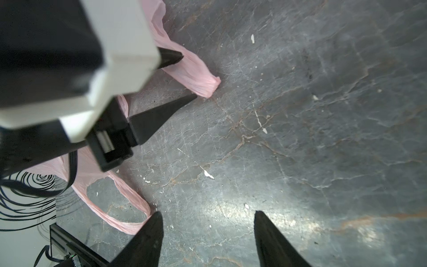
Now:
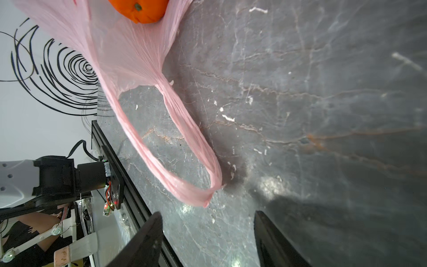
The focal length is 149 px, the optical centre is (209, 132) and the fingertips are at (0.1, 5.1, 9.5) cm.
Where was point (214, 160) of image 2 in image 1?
[147, 205]
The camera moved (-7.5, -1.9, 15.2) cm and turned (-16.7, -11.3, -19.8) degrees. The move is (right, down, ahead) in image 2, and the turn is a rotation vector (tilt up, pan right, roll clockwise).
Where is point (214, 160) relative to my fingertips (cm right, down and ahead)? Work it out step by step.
Match in image 1: (147, 205)
Lens distortion: small
Without the rotation = (147, 205) rotated by (16.7, 11.3, 19.8) degrees = (171, 138)
Parallax in x = 171 − 214 = -43 px
Pixels from centre = 171 − 209 = -38 px
Depth = (focal length × move right − pixels from centre × move ahead) / parallax = (149 × (-7.5) − (-38) × 15.2) / (-43) = (-1117.5 − (-577.6)) / (-43) = -539.9 / (-43) = 12.6 cm
Right of the camera ≈ 0.4 cm
Down from the camera ≈ 2.2 cm
Offset = (right, down, depth) − fingertips = (0.4, 2.2, 12.6) − (0.1, 5.1, 9.5) = (0.3, -2.9, 3.1) cm
If I closed now, would that point be between the fingertips? no
